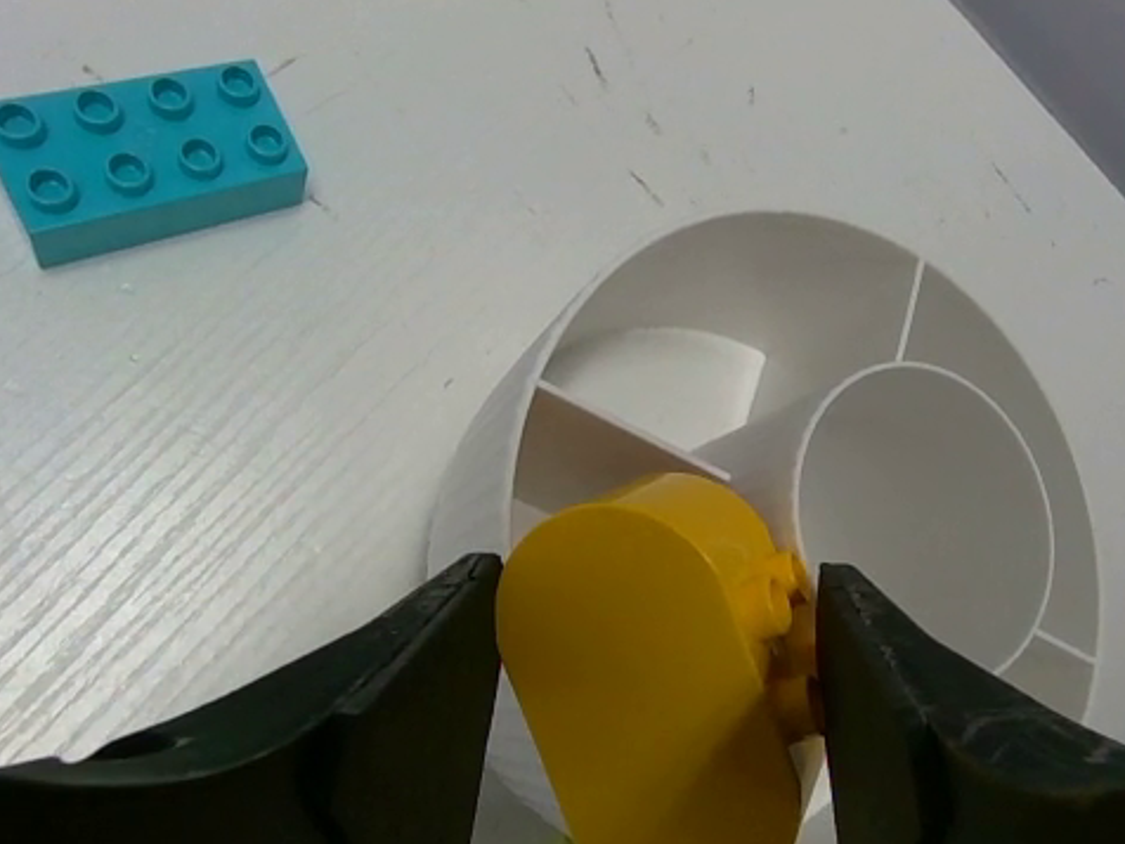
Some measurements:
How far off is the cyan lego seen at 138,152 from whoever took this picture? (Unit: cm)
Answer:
21.1
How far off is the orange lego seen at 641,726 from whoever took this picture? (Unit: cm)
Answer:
13.6
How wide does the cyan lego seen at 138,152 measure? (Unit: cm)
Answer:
3.6
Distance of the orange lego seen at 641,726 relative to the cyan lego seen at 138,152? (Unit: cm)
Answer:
18.0
